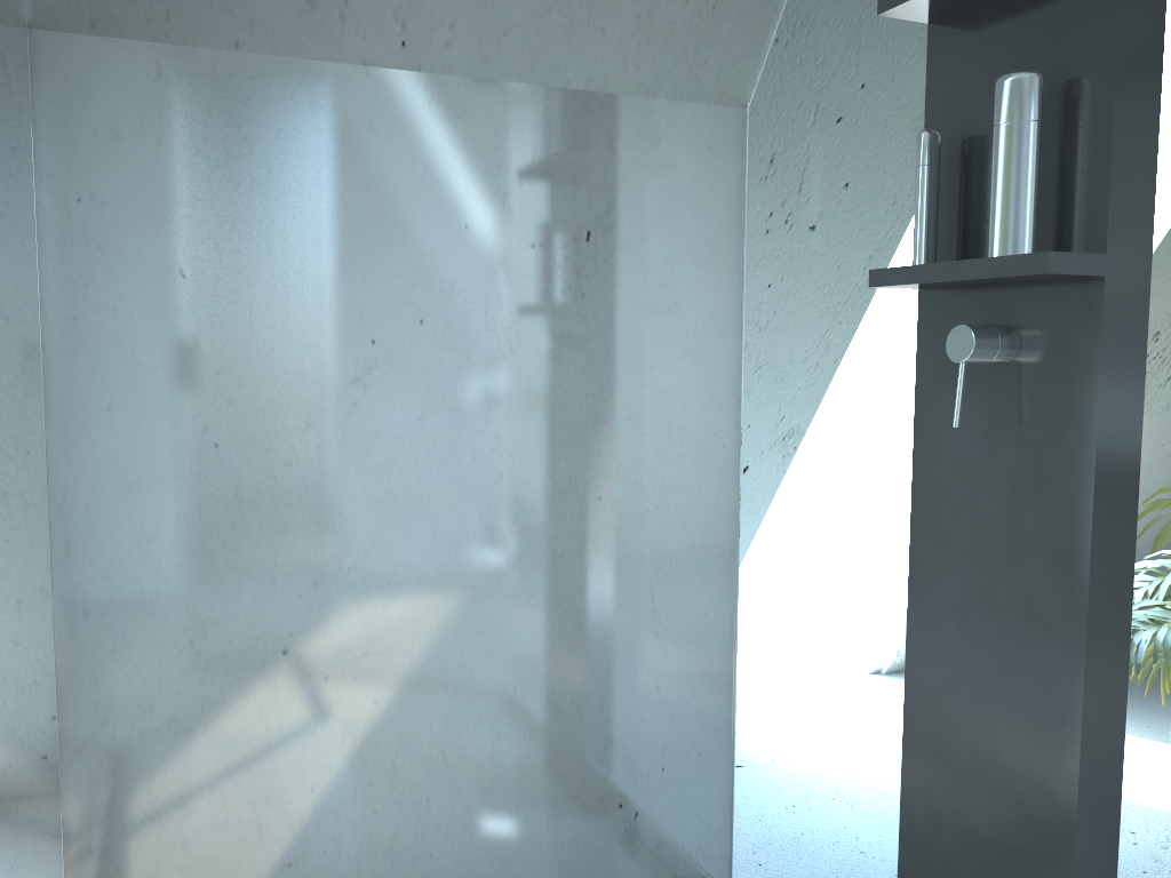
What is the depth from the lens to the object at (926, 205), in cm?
109.4
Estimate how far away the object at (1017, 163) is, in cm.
98.1
